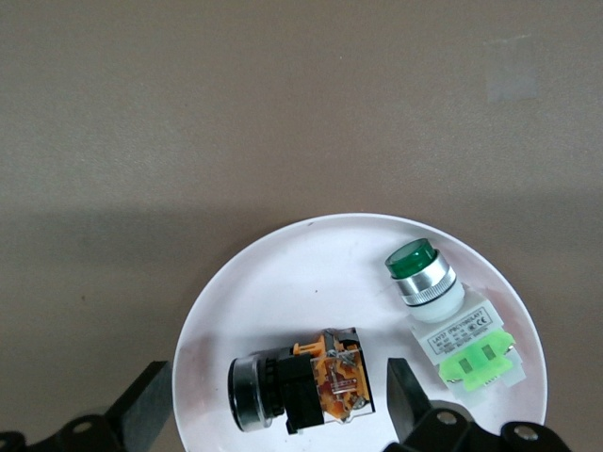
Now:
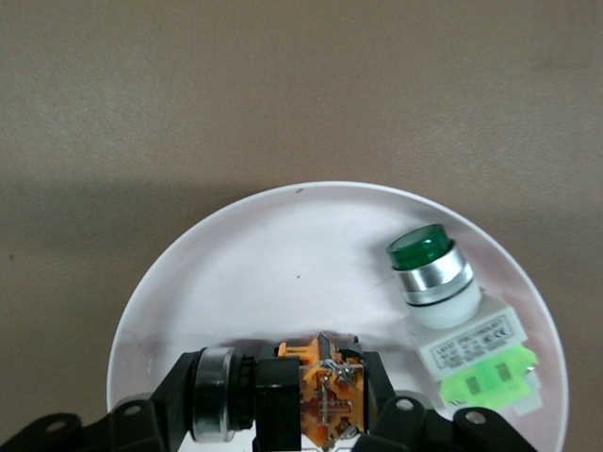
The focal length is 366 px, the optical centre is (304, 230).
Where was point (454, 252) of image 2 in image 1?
[439, 260]
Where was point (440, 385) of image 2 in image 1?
[439, 368]
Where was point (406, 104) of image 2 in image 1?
[389, 142]
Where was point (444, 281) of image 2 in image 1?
[432, 284]
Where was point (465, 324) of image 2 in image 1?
[453, 317]
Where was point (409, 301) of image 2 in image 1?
[407, 303]
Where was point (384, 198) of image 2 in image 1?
[379, 222]
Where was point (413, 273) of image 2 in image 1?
[407, 280]
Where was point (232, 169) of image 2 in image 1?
[253, 209]
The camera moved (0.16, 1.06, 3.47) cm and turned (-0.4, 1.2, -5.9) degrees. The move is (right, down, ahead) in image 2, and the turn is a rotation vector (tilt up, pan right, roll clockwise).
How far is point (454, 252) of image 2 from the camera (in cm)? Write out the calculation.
In image 1: (439, 260)
Lens distortion: small
With the camera's turn undone = (439, 260) rotated by (0.4, -1.2, 5.9) degrees = (427, 270)
Parallax in x = 427 - 454 = -27 px
Pixels from centre = 427 - 304 = 123 px
Depth = (focal length · move right - pixels from centre · move ahead) / parallax = (366 · 0.16 - 123 · 3.47) / (-27) = (58.56 - 426.81) / (-27) = -368.25 / (-27) = 13.6 cm
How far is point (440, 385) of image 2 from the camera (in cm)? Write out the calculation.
In image 1: (439, 368)
Lens distortion: small
With the camera's turn undone = (439, 368) rotated by (0.4, -1.2, 5.9) degrees = (415, 377)
Parallax in x = 415 - 440 = -25 px
Pixels from centre = 415 - 304 = 111 px
Depth = (focal length · move right - pixels from centre · move ahead) / parallax = (366 · 0.16 - 111 · 3.47) / (-25) = (58.56 - 385.17) / (-25) = -326.61 / (-25) = 13.1 cm
